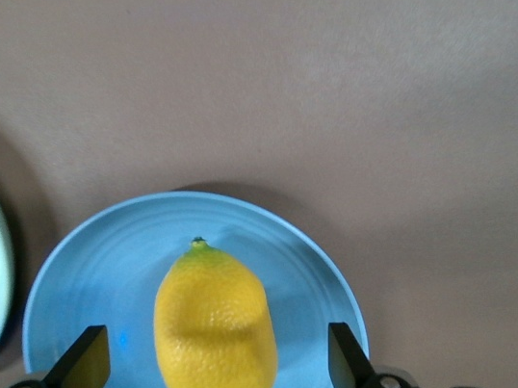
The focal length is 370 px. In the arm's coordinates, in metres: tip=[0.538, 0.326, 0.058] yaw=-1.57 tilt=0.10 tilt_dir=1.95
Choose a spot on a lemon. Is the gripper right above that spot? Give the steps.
Lemon: at (216, 333)
Spot straight below the gripper: (220, 327)
Error right in the image ≈ -0.002 m
Error up in the image ≈ -0.003 m
Image right, in the arm's axes = (cos(yaw), sin(yaw)) = (cos(-1.57), sin(-1.57)) = (0.001, -1.000)
Image up, in the arm's axes = (-sin(yaw), cos(yaw)) = (1.000, 0.001)
Move = error right × image right + error up × image up = -0.002 × (0.001, -1.000) + (-0.003) × (1.000, 0.001) = (-0.003, 0.002) m
Target = tip + move = (0.538, 0.326) + (-0.003, 0.002) = (0.535, 0.328) m
Distance to move = √((-0.003)² + 0.002²) = 0.004 m
Lined up (within 0.02 m)? 0.004 < 0.02, so yes
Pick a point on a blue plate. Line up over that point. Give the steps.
Blue plate: at (88, 278)
Spot straight below the gripper: (220, 327)
Error right in the image ≈ -0.084 m
Error up in the image ≈ 0.003 m
Image right, in the arm's axes = (cos(yaw), sin(yaw)) = (cos(-1.57), sin(-1.57)) = (0.001, -1.000)
Image up, in the arm's axes = (-sin(yaw), cos(yaw)) = (1.000, 0.001)
Move = error right × image right + error up × image up = -0.084 × (0.001, -1.000) + 0.003 × (1.000, 0.001) = (0.003, 0.084) m
Target = tip + move = (0.538, 0.326) + (0.003, 0.084) = (0.541, 0.410) m
Distance to move = √(0.003² + 0.084²) = 0.084 m
Lined up before the move (within 0.02 m)? 0.084 ≥ 0.02, so no
